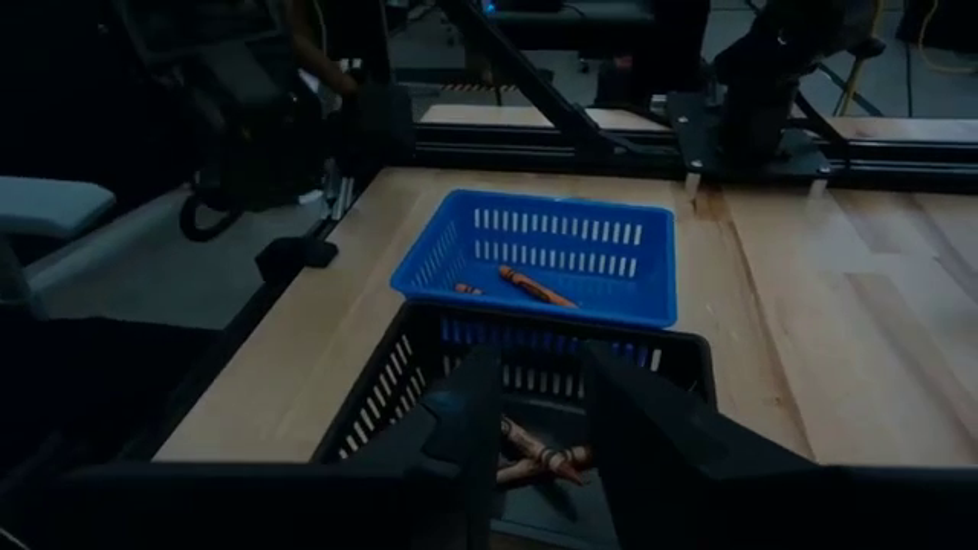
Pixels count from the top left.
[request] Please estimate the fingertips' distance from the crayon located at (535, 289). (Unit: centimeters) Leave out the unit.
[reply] 22.8
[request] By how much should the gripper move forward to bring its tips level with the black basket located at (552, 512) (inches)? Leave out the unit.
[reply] 3.0
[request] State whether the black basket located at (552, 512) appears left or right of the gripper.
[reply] right
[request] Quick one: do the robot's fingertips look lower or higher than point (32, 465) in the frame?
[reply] higher
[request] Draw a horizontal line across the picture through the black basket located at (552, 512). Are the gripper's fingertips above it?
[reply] yes
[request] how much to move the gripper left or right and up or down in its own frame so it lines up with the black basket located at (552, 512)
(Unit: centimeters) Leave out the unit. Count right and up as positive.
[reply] (1.6, -12.3)
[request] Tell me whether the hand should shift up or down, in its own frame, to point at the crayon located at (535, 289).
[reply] down
